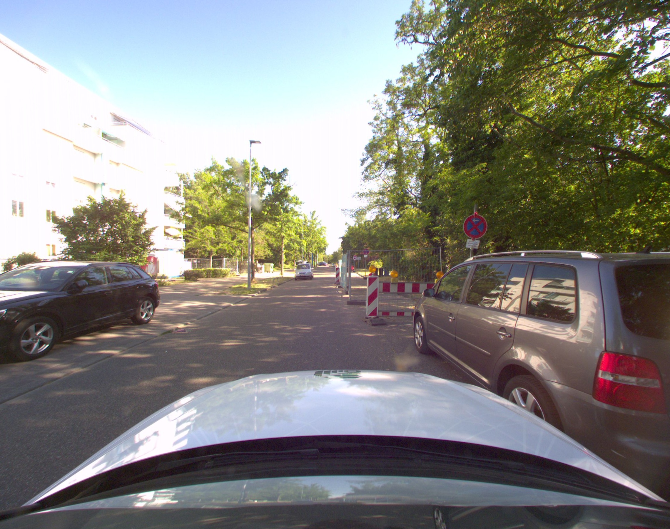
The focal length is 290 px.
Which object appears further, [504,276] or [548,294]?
[504,276]

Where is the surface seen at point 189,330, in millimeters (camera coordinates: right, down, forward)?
(-3560, 1579, 6961)

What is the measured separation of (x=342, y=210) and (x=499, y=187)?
17891 millimetres

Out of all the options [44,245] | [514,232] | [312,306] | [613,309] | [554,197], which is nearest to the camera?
[613,309]

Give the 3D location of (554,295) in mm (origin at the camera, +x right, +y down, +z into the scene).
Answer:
(1652, 229, 2165)

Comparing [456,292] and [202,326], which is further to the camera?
[202,326]

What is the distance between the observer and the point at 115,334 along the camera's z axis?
6305 mm

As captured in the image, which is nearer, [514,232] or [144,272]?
[144,272]

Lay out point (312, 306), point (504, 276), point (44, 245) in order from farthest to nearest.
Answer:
point (44, 245)
point (312, 306)
point (504, 276)

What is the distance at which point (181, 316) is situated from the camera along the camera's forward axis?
8525 millimetres

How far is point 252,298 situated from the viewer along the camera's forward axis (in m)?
13.3

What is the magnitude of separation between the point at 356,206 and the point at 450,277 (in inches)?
1023

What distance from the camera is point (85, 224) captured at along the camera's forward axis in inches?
573

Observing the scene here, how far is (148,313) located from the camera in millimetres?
7495

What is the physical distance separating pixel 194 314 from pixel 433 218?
1275 cm

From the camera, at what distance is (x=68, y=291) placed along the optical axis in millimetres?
5272

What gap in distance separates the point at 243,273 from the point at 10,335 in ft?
103

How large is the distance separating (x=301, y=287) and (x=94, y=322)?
12.4 meters

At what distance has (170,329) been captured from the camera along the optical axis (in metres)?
6.84

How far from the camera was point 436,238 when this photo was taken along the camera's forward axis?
15.5 m

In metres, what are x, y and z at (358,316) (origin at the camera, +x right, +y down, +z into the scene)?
(0.64, 1.45, 8.02)

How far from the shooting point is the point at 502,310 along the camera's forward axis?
2645 millimetres

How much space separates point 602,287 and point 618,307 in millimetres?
141
